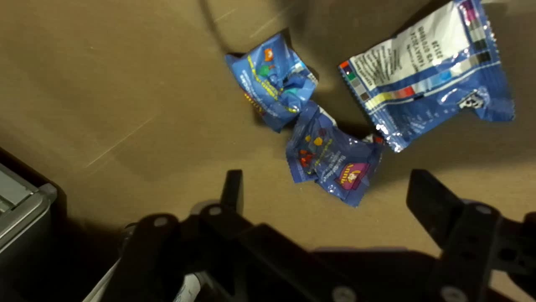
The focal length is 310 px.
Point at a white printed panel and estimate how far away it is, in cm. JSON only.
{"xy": [416, 49], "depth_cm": 16.3}
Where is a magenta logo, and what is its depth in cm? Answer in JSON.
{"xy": [352, 175], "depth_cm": 22.5}
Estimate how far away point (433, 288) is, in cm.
7.1
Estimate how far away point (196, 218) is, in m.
0.119
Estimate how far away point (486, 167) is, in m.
0.204
